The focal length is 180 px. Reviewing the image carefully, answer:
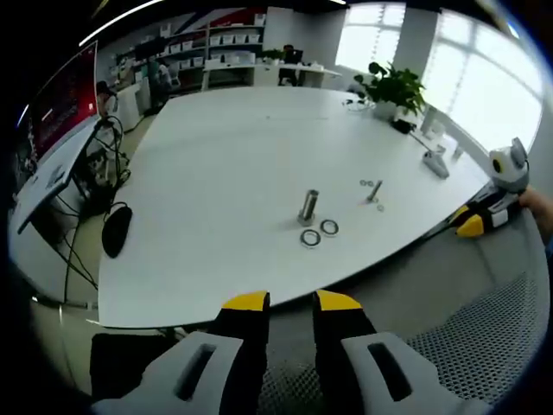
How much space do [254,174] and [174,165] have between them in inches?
8.66

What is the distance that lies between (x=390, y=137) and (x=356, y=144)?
279 mm

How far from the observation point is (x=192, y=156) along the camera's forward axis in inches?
16.77

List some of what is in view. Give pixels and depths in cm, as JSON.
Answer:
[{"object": "thinner stud", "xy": [373, 192], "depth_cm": 38.3}, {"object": "white tabletop", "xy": [225, 164], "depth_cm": 41.1}, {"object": "thick threaded stud", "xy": [308, 207], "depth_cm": 29.8}]

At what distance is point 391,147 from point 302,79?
3160 millimetres

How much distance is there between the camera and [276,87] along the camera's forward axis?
98.9cm

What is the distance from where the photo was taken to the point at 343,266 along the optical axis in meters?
0.28

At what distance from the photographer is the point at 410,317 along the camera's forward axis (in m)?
0.22

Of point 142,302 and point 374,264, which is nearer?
point 142,302

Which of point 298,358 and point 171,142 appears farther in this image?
point 171,142

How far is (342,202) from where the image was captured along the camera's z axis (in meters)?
0.37

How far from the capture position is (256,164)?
0.42 meters

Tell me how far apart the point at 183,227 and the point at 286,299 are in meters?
0.21

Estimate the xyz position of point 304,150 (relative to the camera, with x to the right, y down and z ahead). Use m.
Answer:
(0.049, -0.169, 0.490)

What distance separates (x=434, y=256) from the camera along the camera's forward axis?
0.31 metres

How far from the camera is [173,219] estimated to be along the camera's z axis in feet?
0.98

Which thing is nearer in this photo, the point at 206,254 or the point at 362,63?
the point at 206,254

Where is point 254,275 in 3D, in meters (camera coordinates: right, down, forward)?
(-0.048, 0.096, 0.257)
